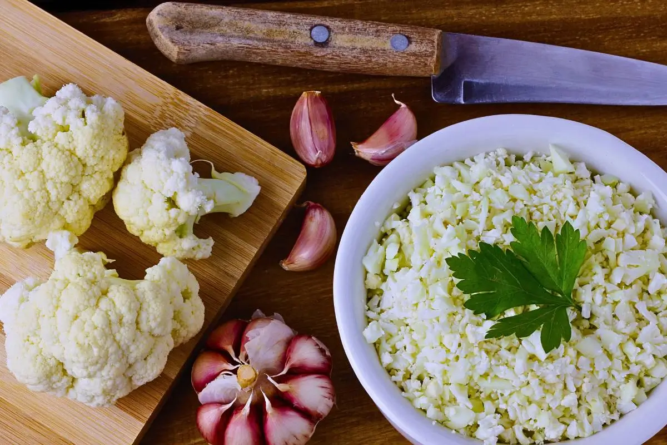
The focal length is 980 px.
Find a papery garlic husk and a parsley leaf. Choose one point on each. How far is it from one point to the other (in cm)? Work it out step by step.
Papery garlic husk: pixel (313, 129), depth ≈ 39.7 cm
Parsley leaf: pixel (524, 281), depth ≈ 34.0 cm
Gap in the image plane ≈ 9.4 cm
Depth gap = 39.7 - 34.0 = 5.7 cm
Total distance = √(gap in the image plane² + depth gap²) = √(9.4² + 5.7²) = 11.0 cm
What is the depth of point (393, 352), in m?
0.358
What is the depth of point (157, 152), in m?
0.370
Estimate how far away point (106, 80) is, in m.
0.393
